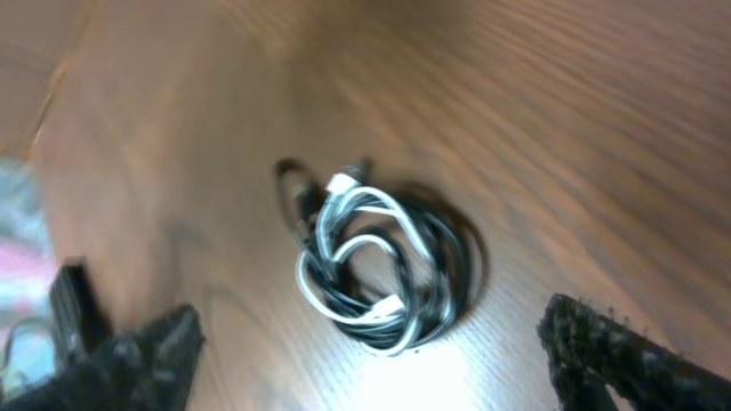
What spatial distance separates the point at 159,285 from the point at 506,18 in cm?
40.8

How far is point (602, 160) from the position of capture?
0.19 metres

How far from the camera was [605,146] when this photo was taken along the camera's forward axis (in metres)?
0.19

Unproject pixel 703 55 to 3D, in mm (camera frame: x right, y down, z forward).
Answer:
(163, -71, 176)

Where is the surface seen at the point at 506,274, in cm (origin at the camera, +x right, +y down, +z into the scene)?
(8.2, 4.0, 21.0)

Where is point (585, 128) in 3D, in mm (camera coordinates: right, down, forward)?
(121, -41, 199)

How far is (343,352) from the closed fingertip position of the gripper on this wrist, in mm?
181

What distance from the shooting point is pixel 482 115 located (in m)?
0.23

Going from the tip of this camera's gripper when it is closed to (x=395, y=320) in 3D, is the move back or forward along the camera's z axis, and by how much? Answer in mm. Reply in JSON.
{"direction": "forward", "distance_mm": 124}

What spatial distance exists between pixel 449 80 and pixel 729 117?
0.14m

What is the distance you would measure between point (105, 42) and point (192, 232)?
16.41 inches

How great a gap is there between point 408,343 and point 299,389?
4.58 inches

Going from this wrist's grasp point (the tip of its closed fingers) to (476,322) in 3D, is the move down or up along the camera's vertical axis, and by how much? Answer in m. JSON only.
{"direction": "down", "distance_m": 0.034}

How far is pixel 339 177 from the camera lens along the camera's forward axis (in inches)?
10.38

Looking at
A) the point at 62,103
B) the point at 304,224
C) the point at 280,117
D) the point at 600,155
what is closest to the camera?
the point at 600,155

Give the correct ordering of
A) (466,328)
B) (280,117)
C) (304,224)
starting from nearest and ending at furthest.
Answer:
(466,328) → (304,224) → (280,117)

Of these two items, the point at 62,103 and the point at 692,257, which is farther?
the point at 62,103

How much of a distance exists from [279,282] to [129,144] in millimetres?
331

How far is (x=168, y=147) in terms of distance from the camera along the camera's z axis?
1.406 ft

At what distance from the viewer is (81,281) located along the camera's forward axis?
48.7 centimetres

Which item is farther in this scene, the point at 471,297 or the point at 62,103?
the point at 62,103

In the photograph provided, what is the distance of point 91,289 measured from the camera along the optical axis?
0.48m

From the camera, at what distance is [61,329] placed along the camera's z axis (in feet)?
1.49

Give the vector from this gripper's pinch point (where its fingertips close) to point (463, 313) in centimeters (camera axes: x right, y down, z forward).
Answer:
(6.0, 3.0, 12.5)

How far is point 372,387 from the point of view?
0.802 ft

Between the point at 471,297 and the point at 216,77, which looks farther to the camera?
the point at 216,77

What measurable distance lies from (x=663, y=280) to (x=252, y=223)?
28.8cm
